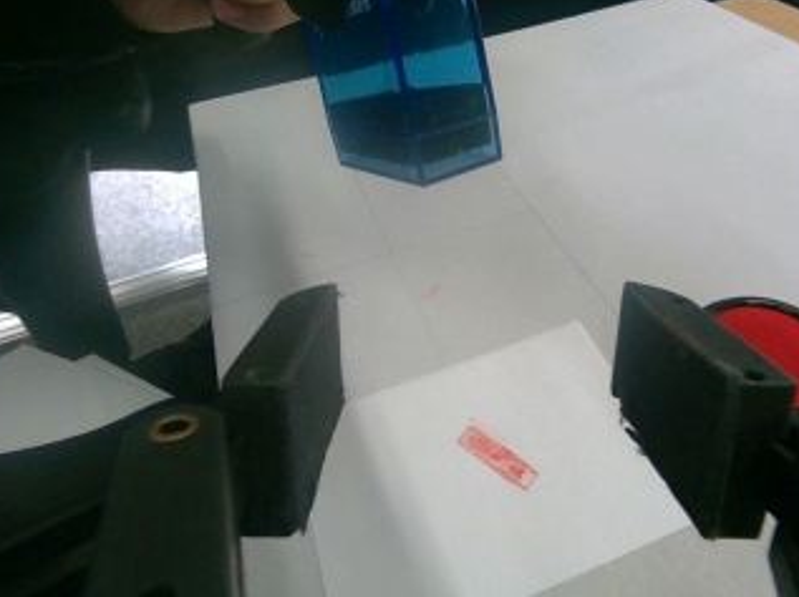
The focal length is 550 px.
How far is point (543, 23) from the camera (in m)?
0.54
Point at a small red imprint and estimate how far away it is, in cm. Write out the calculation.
Pixel: (497, 454)
Edge pixels: (465, 431), (531, 482)
Apparent size = √((531 - 465)² + (482 - 431)²) = 83 px
True size ≈ 3.5 cm
Distance from the camera = focal length × true size / apparent size = 550 × 3.5 / 83 = 23.2 cm
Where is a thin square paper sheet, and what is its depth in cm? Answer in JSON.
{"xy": [490, 494], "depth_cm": 22.1}
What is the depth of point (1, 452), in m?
0.26
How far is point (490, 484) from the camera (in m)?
0.23
